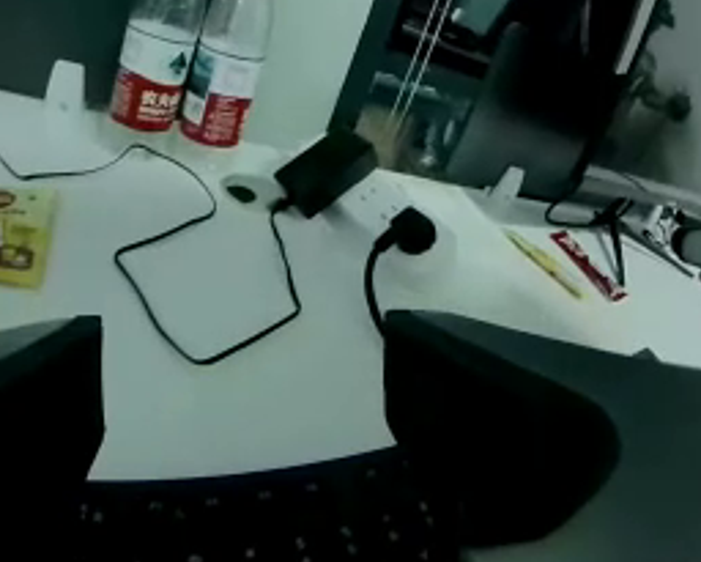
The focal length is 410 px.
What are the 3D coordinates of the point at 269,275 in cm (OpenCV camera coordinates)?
(-5.7, -0.3, 30.1)

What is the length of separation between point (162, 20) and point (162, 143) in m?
0.12

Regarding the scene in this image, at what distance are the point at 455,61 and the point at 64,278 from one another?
0.89m

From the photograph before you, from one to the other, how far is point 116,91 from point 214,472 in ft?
0.98

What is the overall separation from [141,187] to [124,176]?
19 mm

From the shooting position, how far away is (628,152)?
475mm

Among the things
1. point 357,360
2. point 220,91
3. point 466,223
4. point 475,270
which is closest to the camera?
point 357,360

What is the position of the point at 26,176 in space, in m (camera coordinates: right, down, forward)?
(-0.241, -0.061, 0.245)

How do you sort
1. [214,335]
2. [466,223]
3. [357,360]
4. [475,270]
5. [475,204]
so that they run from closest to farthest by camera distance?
[214,335] < [357,360] < [475,270] < [466,223] < [475,204]

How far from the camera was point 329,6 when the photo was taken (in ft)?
1.77

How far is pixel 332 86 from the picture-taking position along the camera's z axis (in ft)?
2.09

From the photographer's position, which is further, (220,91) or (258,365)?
(220,91)

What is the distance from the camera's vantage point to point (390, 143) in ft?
2.92

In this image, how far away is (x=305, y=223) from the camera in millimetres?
372

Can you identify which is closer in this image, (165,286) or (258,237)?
(165,286)

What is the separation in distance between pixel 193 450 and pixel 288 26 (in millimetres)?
574

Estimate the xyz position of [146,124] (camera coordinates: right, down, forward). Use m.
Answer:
(-0.174, -0.127, 0.308)

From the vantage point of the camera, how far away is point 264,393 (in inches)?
9.08

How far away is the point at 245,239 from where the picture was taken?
0.32 meters

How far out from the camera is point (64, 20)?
27.3 cm

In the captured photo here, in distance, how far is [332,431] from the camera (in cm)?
23.2

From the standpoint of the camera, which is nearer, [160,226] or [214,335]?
[214,335]

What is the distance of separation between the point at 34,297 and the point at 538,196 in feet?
2.33
